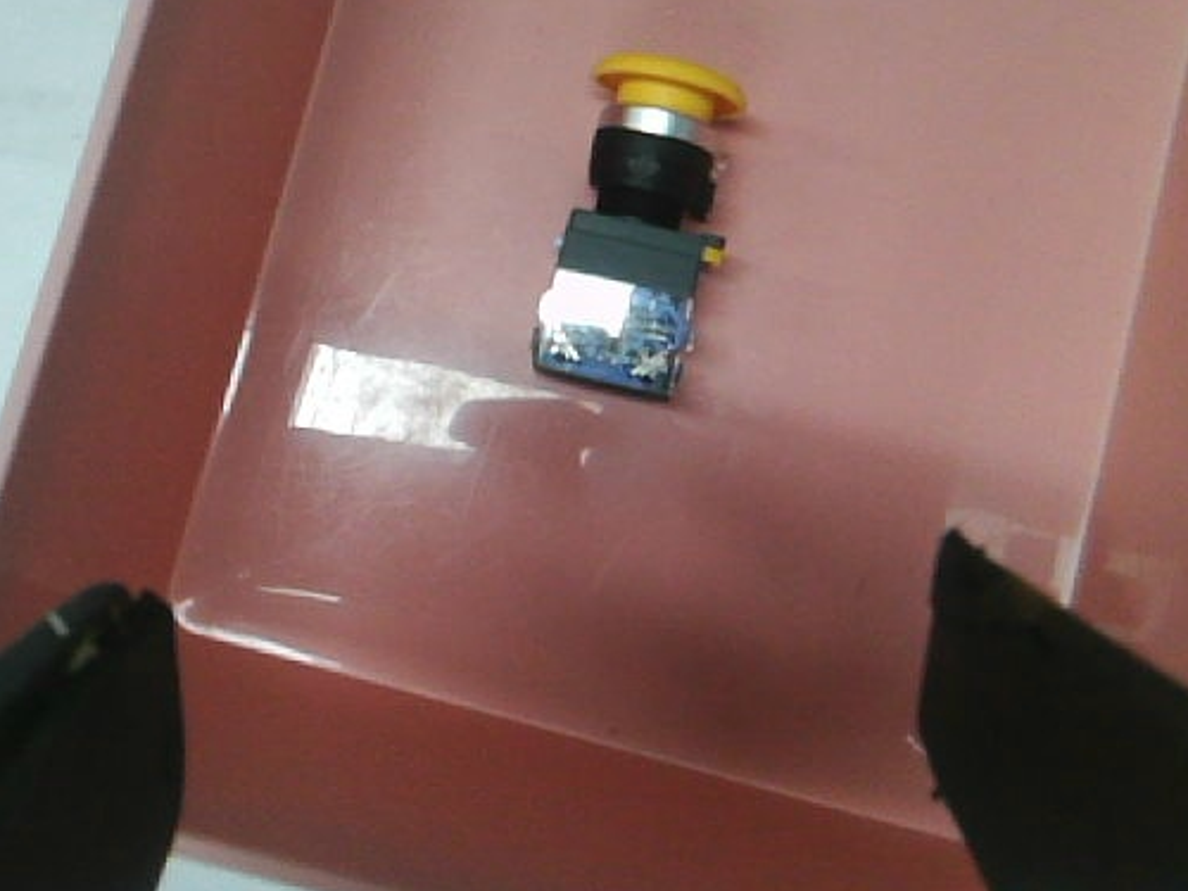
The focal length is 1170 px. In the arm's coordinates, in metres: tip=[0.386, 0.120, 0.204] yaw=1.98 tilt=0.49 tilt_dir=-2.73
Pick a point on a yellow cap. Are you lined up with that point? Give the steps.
Yellow cap: at (647, 81)
Going straight down, the gripper lands at: (549, 565)
Error right in the picture ≈ 0.026 m
Error up in the picture ≈ 0.112 m
Picture right, in the arm's axes = (cos(yaw), sin(yaw)) = (cos(1.98), sin(1.98)) = (-0.398, 0.917)
Picture up, in the arm's axes = (-sin(yaw), cos(yaw)) = (-0.917, -0.398)
Move = error right * picture right + error up * picture up = 0.026 * (-0.398, 0.917) + 0.112 * (-0.917, -0.398) = (-0.113, -0.021) m
New position = tip + move = (0.386, 0.120) + (-0.113, -0.021) = (0.273, 0.099) m
Distance to move = sqrt((-0.113)^2 + (-0.021)^2) = 0.115 m
Lined up (within 0.02 m)? 0.115 >= 0.02, so no
